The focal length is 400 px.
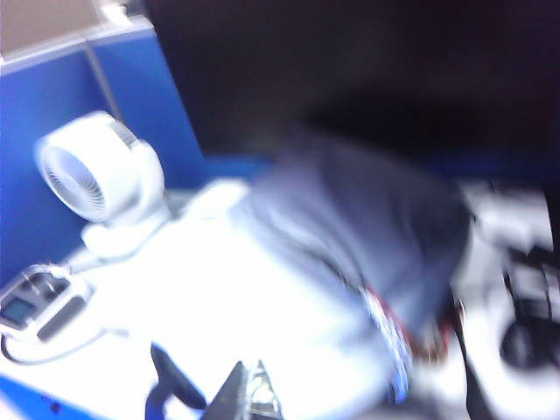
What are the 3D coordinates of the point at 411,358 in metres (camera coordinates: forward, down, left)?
(0.421, 0.158, -0.133)

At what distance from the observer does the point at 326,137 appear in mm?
597

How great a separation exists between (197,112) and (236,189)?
25.2 centimetres

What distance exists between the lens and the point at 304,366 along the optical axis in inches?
17.70

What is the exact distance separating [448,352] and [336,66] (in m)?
0.42

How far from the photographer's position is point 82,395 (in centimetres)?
62.0

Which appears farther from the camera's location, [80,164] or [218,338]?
[80,164]

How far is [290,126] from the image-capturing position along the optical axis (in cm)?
69.4

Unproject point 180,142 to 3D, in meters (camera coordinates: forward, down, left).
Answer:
(1.058, -0.177, 0.277)

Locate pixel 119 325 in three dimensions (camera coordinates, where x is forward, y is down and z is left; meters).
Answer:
(0.667, 0.194, 0.276)

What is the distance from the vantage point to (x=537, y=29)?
0.47 meters

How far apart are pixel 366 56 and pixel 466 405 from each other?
0.46 meters

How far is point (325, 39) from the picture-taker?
1.889 feet

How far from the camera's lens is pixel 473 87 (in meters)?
0.53

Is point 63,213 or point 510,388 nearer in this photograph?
point 510,388

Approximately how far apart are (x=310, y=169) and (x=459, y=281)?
0.26 metres

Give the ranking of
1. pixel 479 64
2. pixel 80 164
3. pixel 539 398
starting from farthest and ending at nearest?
pixel 80 164, pixel 479 64, pixel 539 398

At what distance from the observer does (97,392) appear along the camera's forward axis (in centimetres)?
62.0

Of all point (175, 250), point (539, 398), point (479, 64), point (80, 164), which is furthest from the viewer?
point (80, 164)

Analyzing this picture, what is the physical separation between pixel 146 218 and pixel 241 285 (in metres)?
0.52

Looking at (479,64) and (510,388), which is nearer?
(510,388)

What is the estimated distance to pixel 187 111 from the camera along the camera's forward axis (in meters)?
0.78

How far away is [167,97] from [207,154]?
10.30 inches
